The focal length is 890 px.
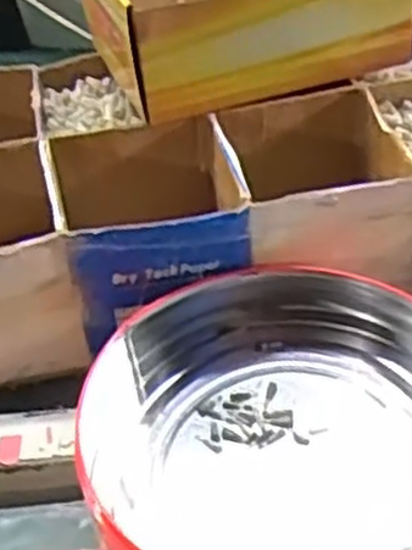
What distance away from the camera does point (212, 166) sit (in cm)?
69.7

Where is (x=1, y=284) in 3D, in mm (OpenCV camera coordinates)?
(-130, 6, 579)

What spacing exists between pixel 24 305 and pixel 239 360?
0.150 m

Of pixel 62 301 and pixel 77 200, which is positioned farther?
pixel 77 200

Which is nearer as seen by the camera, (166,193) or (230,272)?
(230,272)

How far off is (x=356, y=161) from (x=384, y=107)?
0.052 m

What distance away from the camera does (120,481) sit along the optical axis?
1.866 feet

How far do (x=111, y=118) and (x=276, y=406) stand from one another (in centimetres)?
27.9

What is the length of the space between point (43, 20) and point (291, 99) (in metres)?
0.453

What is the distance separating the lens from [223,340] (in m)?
0.638

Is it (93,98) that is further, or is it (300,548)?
(93,98)

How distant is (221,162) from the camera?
0.664 m

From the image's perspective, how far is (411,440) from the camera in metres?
0.557

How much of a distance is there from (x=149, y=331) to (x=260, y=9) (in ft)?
0.807

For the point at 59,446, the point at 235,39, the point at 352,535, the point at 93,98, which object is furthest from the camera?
the point at 93,98

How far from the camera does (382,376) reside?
605mm

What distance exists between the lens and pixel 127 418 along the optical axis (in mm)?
596

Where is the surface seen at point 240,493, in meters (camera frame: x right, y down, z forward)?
(0.022, 0.137, 0.557)

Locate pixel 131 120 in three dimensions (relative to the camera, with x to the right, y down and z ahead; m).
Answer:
(-0.059, -0.123, 0.715)

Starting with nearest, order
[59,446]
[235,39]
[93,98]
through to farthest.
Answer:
1. [59,446]
2. [235,39]
3. [93,98]

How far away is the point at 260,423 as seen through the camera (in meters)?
0.579

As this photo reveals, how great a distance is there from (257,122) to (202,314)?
0.157m

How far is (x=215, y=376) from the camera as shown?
0.613 m
